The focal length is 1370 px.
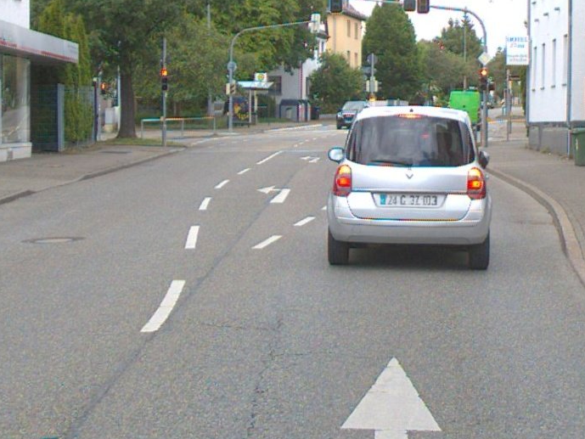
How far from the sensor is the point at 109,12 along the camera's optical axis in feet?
177

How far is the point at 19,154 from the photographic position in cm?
3898

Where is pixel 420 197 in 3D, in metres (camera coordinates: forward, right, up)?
(13.10, 1.23, 0.20)

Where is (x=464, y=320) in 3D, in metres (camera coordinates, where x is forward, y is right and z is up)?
(10.37, 1.30, -0.73)

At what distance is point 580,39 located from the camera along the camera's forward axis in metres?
39.1

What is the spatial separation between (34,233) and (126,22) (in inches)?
1576

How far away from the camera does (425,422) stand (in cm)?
696

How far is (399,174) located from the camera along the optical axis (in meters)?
13.1

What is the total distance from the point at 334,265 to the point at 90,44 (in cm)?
4195

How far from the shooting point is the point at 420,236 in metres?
13.1

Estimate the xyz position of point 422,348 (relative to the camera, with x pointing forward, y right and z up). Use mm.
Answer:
(9040, 856, -807)

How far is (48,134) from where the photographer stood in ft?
150

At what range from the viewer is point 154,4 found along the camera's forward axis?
177 ft

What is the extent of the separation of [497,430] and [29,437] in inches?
89.6

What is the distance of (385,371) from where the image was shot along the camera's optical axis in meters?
8.24

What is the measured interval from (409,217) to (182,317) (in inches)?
135
